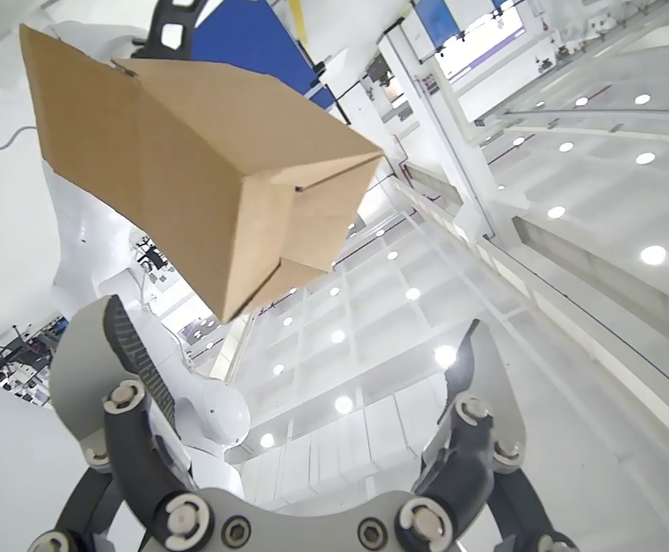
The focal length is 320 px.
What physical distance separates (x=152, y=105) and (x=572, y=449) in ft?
16.395

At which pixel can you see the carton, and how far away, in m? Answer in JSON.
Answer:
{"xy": [186, 174], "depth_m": 0.125}

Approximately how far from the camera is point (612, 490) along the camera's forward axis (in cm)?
315.5

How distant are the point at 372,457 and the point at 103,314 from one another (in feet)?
17.940

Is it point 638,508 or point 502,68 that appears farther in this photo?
point 502,68

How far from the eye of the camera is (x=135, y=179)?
14.5cm

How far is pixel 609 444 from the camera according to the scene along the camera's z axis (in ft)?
11.477

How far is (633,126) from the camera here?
16.487 ft

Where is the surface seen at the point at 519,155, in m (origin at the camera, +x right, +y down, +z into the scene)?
(3.931, -2.557, 7.348)

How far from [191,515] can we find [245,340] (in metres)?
9.166

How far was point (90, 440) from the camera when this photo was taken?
7.1 centimetres

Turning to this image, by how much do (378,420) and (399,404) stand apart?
44.9cm

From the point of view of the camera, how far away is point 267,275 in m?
0.156

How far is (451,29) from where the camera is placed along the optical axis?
16.841ft

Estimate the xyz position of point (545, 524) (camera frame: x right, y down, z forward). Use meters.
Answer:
(0.048, 0.055, 0.067)

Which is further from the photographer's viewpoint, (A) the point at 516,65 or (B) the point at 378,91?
(B) the point at 378,91

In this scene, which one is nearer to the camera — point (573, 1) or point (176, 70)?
point (176, 70)

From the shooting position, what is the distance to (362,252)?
9096 mm
